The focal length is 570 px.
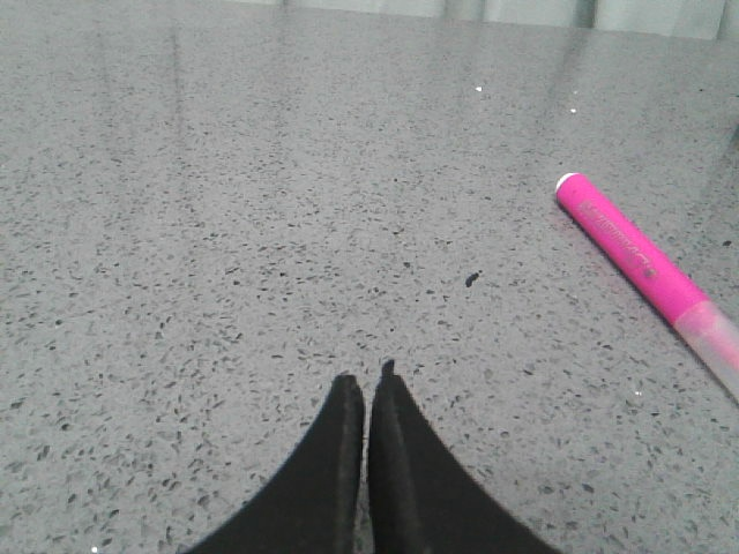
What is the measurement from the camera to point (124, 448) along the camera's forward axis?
15.0cm

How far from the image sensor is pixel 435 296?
0.21 m

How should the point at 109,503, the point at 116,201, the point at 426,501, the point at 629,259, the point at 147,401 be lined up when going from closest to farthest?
the point at 426,501 → the point at 109,503 → the point at 147,401 → the point at 629,259 → the point at 116,201

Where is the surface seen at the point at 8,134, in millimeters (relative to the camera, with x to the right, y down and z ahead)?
(-181, -60, 287)

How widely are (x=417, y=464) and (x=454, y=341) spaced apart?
0.374ft

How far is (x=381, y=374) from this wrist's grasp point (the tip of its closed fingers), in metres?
0.06

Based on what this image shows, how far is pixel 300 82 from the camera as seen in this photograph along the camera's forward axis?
1.259 feet

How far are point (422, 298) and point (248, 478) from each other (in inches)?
3.57

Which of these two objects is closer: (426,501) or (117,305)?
(426,501)

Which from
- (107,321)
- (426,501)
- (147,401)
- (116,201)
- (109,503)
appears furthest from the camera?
(116,201)

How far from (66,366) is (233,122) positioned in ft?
0.61

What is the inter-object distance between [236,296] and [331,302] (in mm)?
34

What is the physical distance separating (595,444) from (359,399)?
9.5 cm

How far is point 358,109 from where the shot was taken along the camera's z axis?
0.35 m

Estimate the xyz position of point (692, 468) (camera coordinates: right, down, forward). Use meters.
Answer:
(0.089, 0.059, 0.159)

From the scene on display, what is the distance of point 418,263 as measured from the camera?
22.7cm

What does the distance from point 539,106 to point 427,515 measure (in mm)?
358

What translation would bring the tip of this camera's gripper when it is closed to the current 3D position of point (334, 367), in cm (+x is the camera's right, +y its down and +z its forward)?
(-1.1, 0.3, 6.2)

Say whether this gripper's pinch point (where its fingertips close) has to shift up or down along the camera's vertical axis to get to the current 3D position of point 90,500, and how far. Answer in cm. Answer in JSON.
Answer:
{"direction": "down", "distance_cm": 2.6}

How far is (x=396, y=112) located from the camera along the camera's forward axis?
0.36 m

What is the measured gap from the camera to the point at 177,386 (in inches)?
6.61

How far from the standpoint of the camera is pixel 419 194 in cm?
27.3

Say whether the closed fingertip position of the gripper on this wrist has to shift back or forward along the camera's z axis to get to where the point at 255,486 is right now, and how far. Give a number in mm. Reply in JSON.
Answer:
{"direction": "forward", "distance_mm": 28}

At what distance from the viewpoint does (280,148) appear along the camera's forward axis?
11.82 inches

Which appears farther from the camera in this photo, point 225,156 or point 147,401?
point 225,156

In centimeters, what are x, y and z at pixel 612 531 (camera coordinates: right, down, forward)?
(6.0, 6.9, 14.2)
